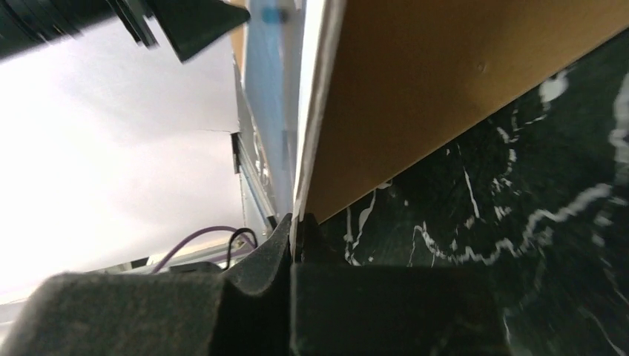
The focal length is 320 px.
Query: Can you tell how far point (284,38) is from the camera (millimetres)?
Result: around 241mm
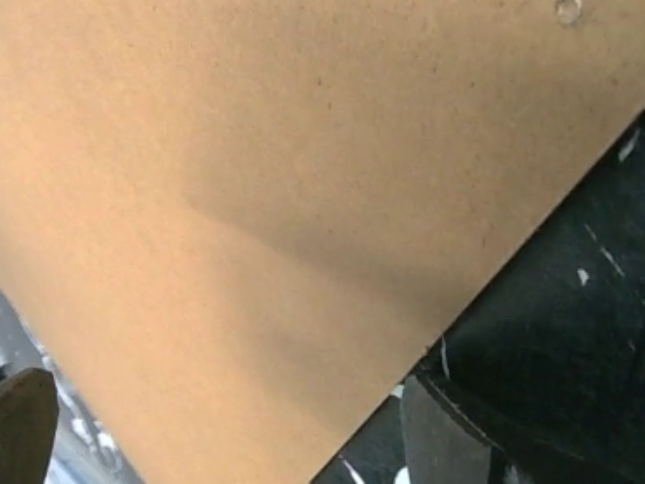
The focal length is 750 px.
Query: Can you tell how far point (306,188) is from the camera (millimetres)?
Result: around 149mm
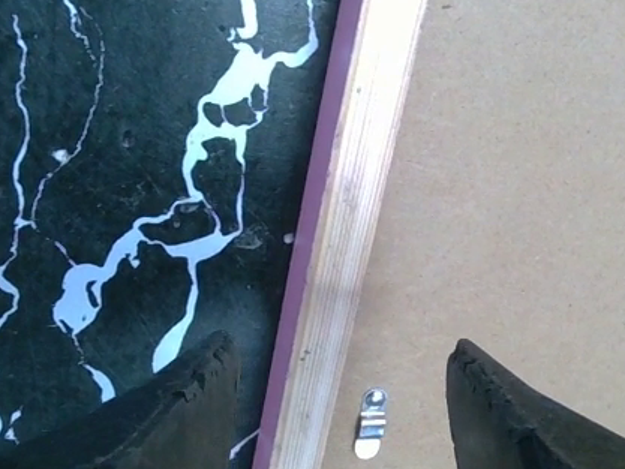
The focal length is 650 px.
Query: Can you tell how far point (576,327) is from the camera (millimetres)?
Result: around 204mm
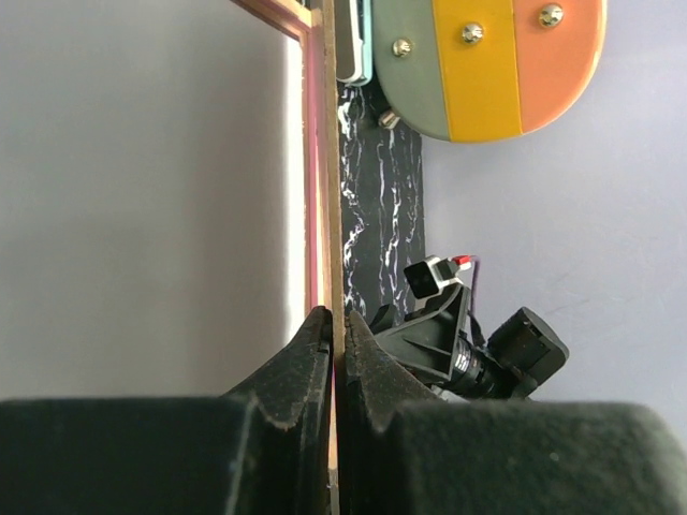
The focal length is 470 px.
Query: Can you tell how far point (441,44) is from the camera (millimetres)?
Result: around 495mm
